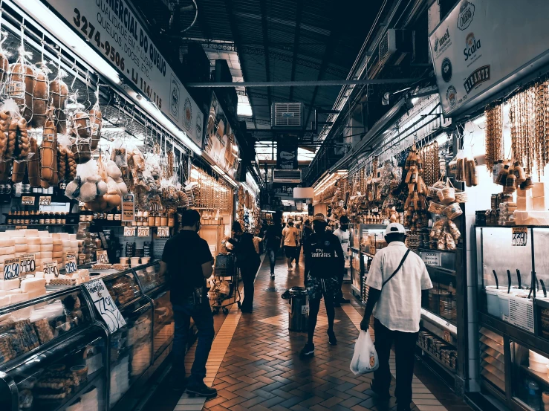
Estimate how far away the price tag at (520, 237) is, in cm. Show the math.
Edge pixels: (519, 227), (519, 246)
Actual span ≈ 17.4 cm
Span in the image = 246 - 227 = 19 px
Focal length ≈ 400 px
Depth = focal length * actual span / span in the image = 400 * 17.4 / 19 = 366.3 cm
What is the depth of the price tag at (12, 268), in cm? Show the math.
Edge pixels: (11, 258), (11, 279)
Actual span ≈ 14.9 cm
Span in the image = 279 - 258 = 21 px
Depth = focal length * actual span / span in the image = 400 * 14.9 / 21 = 283.8 cm
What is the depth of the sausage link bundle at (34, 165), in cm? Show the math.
Edge pixels: (32, 137), (34, 187)
Actual span ≈ 28.2 cm
Span in the image = sqrt((34 - 32)^2 + (187 - 137)^2) = 50 px
Depth = focal length * actual span / span in the image = 400 * 28.2 / 50 = 225.6 cm
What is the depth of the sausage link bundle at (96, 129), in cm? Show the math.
Edge pixels: (95, 102), (96, 148)
Actual span ≈ 34.1 cm
Span in the image = sqrt((96 - 95)^2 + (148 - 102)^2) = 46 px
Depth = focal length * actual span / span in the image = 400 * 34.1 / 46 = 296.5 cm
